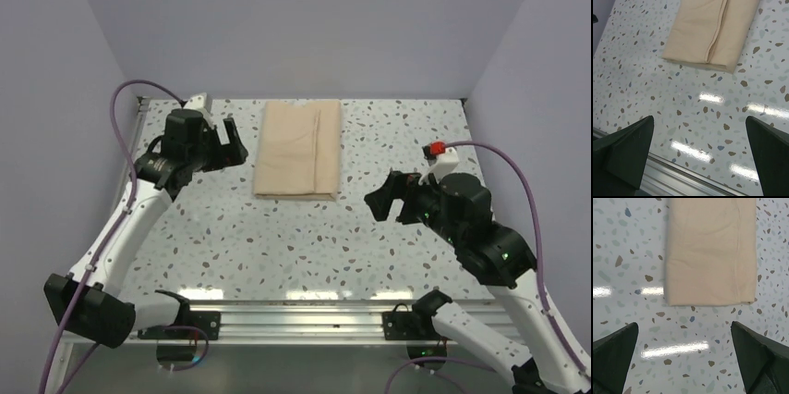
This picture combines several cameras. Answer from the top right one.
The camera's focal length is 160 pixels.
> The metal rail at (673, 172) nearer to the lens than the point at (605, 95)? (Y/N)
Y.
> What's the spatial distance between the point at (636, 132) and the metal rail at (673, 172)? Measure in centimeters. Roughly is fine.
Somewhere around 40 cm.
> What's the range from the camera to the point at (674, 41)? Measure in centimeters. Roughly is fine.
Looks like 53 cm.
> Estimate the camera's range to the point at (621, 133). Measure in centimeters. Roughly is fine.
Somewhere near 10 cm.
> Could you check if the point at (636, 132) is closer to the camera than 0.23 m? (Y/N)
Y.
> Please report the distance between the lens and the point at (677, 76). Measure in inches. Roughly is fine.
The camera is 21 in from the point at (677, 76).
